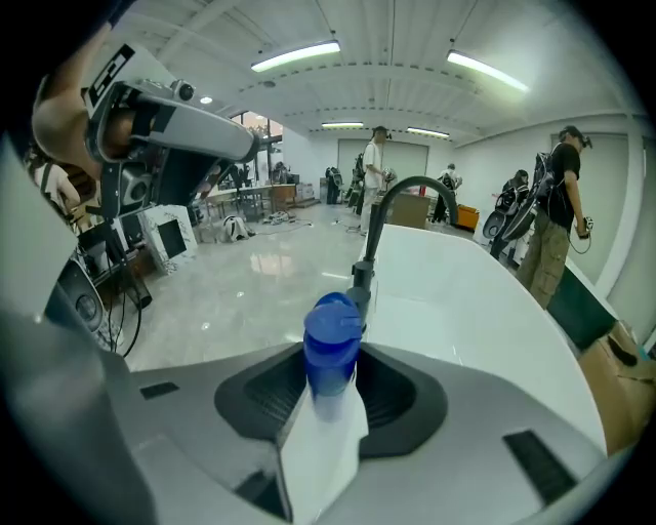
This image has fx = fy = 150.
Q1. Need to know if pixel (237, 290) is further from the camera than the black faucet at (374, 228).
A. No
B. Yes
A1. B.

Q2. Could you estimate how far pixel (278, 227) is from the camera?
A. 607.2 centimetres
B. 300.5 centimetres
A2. B.

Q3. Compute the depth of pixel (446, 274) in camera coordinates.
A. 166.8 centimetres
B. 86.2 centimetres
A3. B.

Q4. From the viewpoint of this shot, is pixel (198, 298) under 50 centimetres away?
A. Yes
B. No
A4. B.

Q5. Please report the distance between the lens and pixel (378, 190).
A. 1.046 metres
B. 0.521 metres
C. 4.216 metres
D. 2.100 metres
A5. D.

